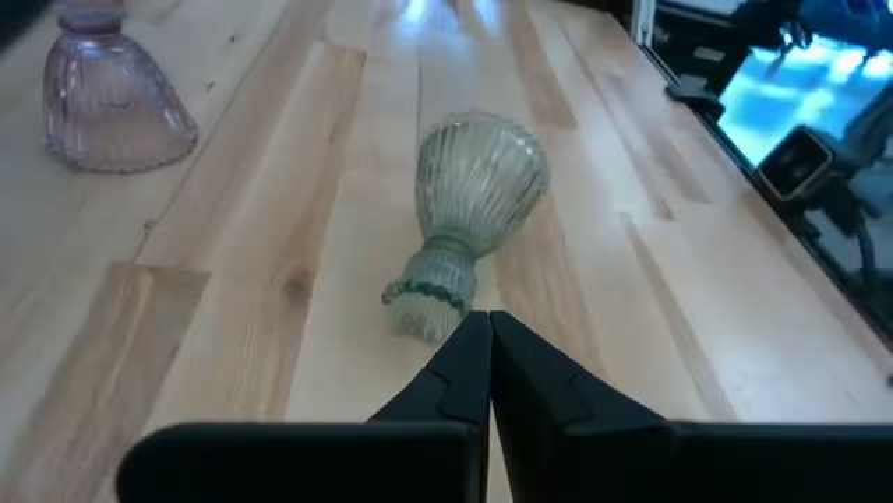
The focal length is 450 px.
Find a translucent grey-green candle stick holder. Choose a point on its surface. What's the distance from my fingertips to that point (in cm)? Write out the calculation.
Where the fingertips would meet: pixel (491, 336), depth: about 11.0 cm
Translucent grey-green candle stick holder: pixel (482, 169), depth: about 20.9 cm
Forward = object depth - fingertip depth = 20.9 - 11.0 = 9.9 cm
Right of the fingertips: about 0.5 cm
Down from the fingertips: about -5.9 cm
Total distance = sqrt(forward^2 + right^2 + down^2) = sqrt(9.9^2 + 0.5^2 + (-5.9)^2) = 11.5 cm
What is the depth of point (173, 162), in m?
0.250
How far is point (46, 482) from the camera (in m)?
0.140
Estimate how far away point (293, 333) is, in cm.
19.4
